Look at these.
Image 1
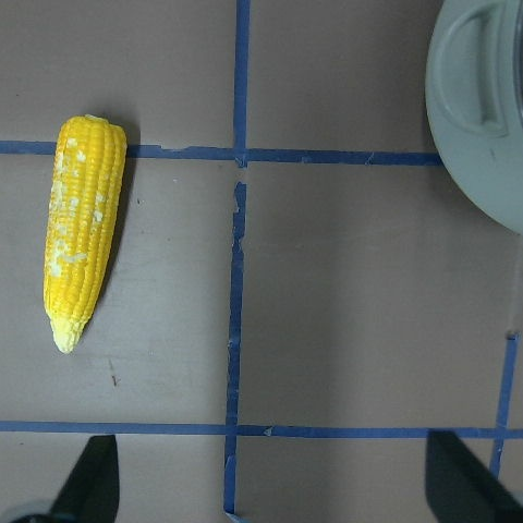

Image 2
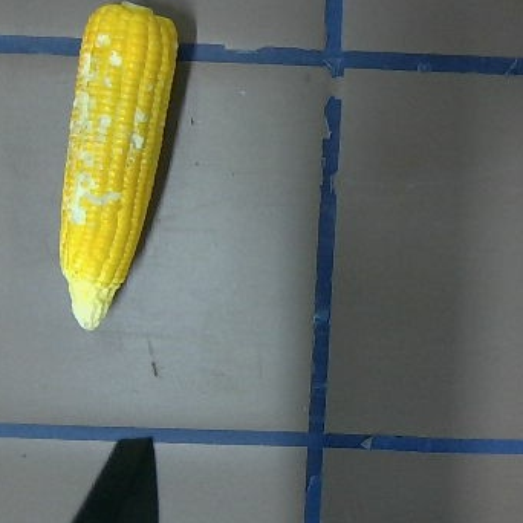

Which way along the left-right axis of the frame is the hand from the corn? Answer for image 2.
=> right
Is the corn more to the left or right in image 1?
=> left
